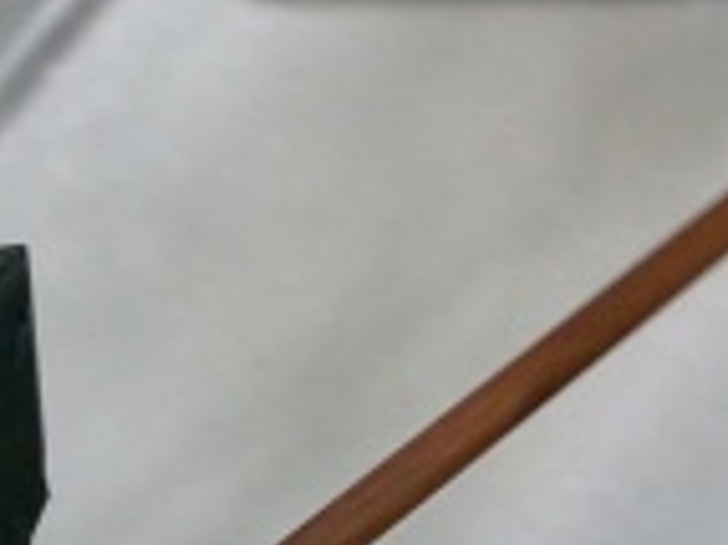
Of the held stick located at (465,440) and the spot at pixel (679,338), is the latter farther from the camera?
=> Yes.
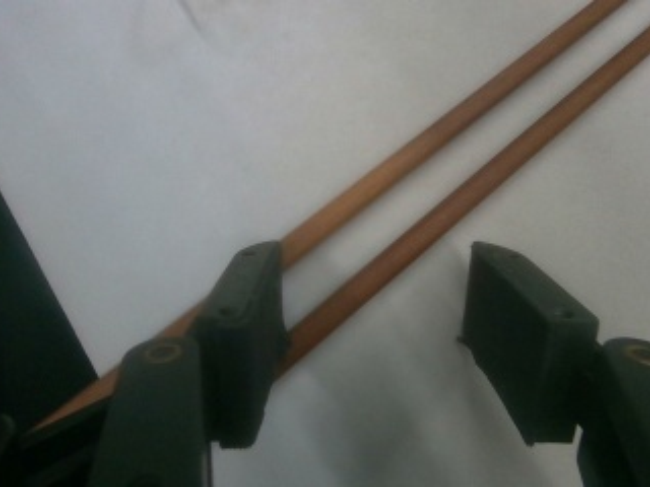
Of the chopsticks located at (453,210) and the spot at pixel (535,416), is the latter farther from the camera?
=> No.
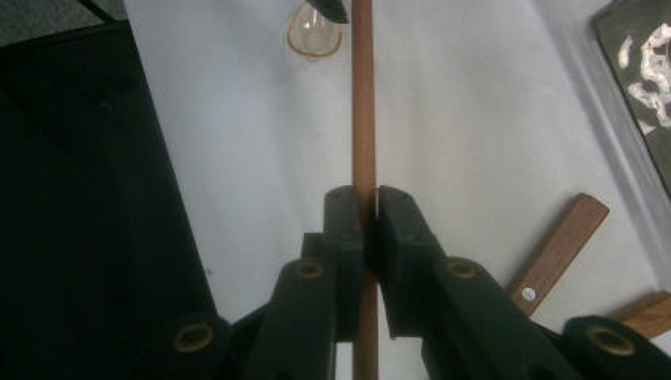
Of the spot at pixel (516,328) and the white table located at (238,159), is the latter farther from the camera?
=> Yes.
